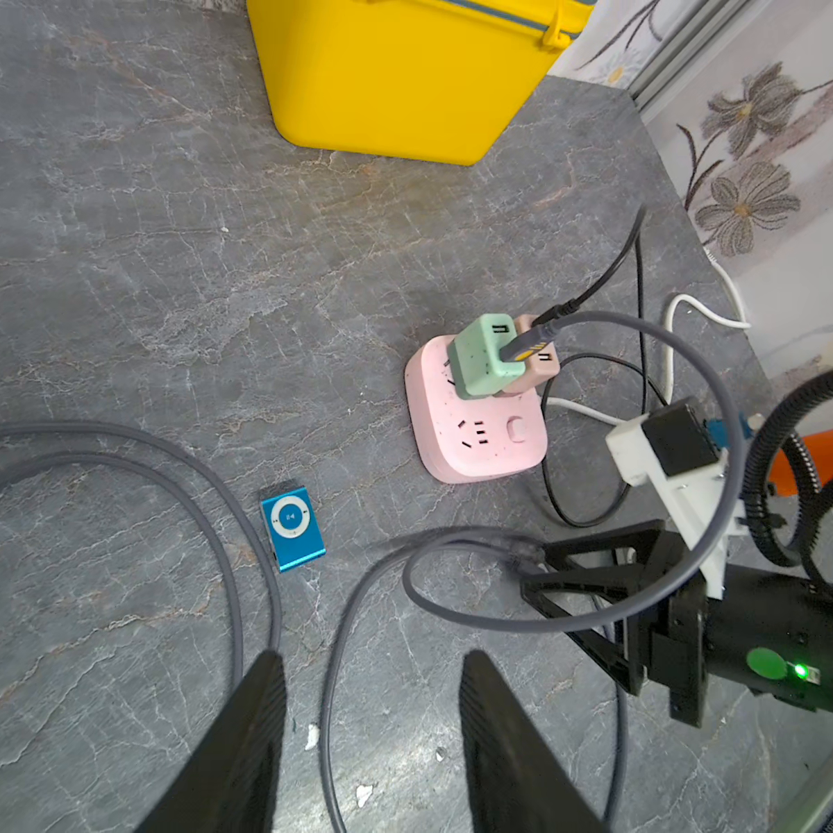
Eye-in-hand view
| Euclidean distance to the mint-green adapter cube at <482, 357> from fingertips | 22.7 cm |
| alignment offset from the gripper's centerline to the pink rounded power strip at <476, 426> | right: 7.7 cm, then down: 6.7 cm |
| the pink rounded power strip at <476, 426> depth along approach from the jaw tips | 22.2 cm |
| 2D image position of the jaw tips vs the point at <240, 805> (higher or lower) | higher |
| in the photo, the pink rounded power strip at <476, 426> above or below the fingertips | above |
